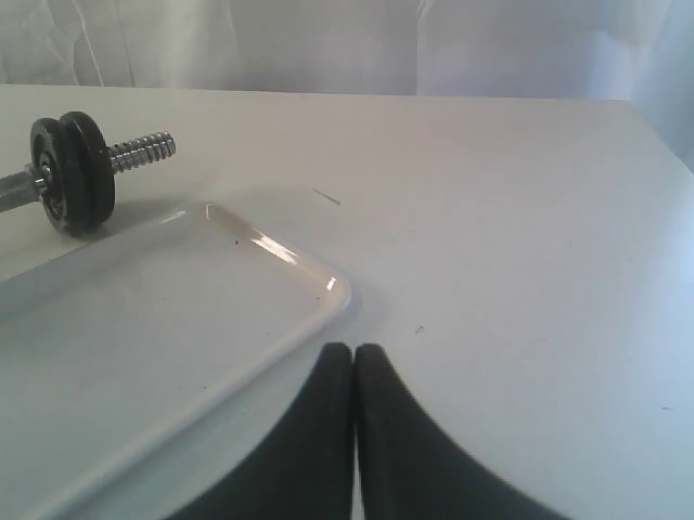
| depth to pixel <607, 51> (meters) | 0.64 |
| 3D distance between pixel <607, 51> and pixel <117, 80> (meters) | 0.65 |
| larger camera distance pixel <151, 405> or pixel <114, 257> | pixel <114, 257> |
